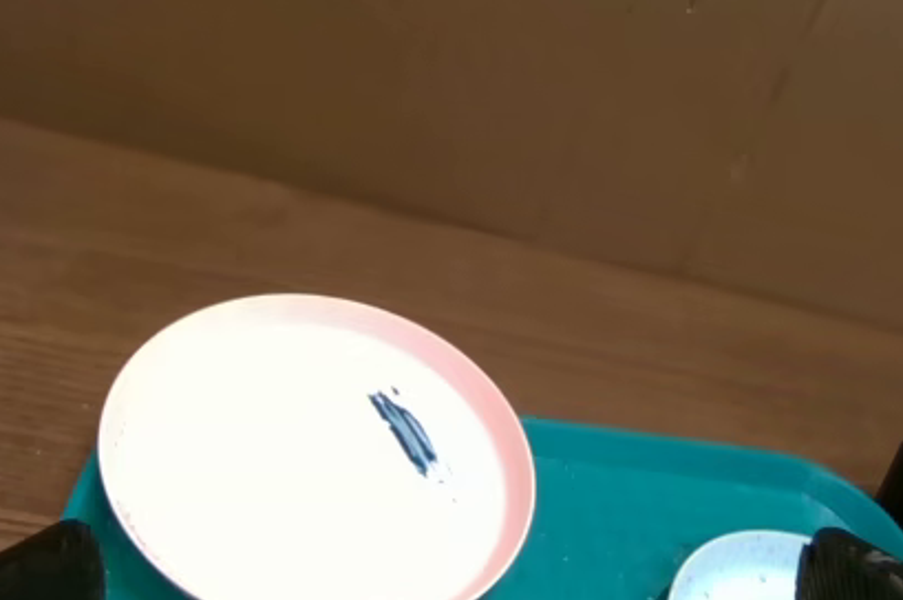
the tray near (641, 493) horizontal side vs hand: Right
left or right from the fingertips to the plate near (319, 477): Left
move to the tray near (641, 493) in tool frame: Right: 102 mm, down: 185 mm and forward: 228 mm
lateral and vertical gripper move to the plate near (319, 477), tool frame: Left: 57 mm and down: 133 mm
